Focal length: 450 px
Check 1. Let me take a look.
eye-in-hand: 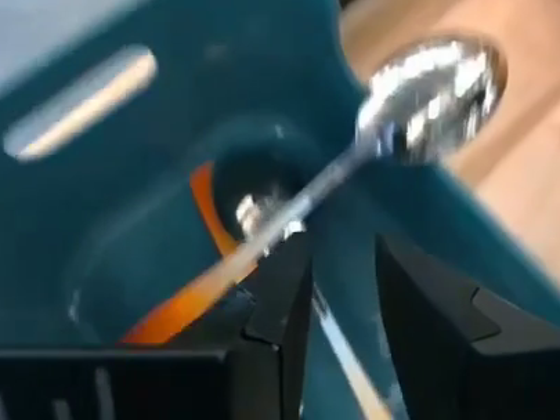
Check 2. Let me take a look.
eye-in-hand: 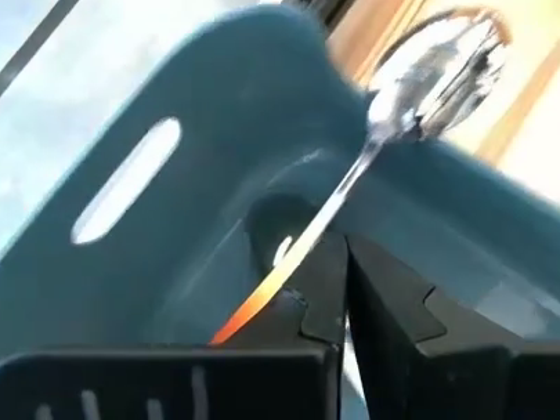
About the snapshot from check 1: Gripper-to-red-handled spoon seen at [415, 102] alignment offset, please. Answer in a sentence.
It needs 0.023m right and 0.030m up.
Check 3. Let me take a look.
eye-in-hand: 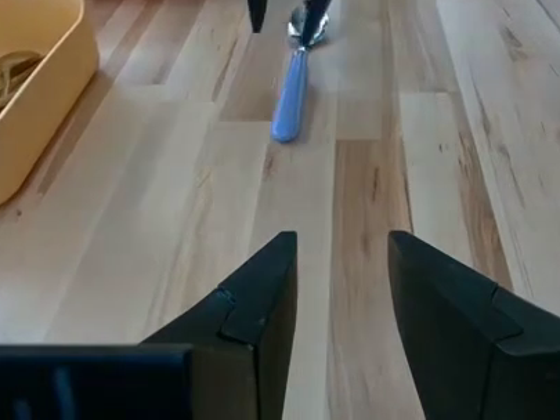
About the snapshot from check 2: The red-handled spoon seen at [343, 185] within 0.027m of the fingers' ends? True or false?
False
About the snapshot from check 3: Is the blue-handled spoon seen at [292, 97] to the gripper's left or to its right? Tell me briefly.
Left!
